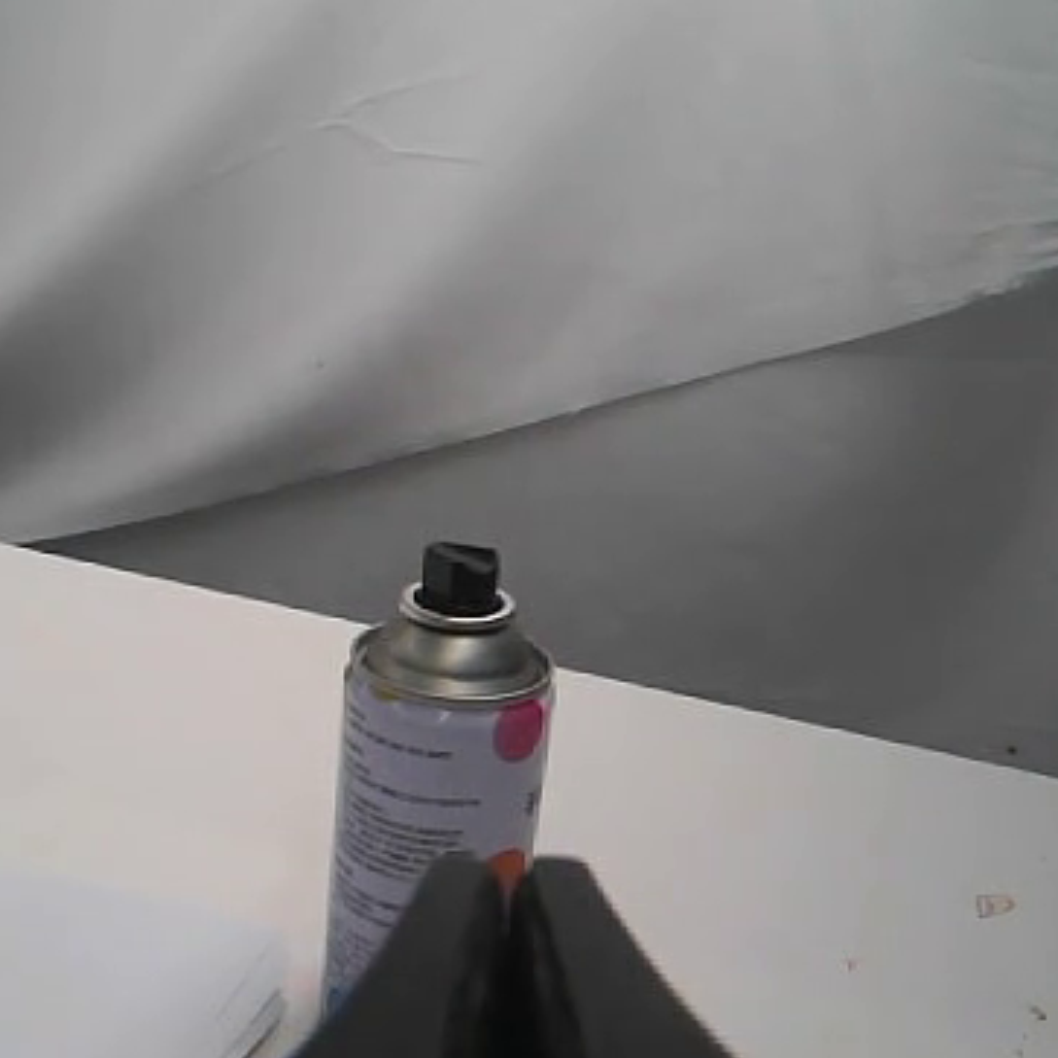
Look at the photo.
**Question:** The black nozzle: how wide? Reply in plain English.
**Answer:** 2.2 cm wide.

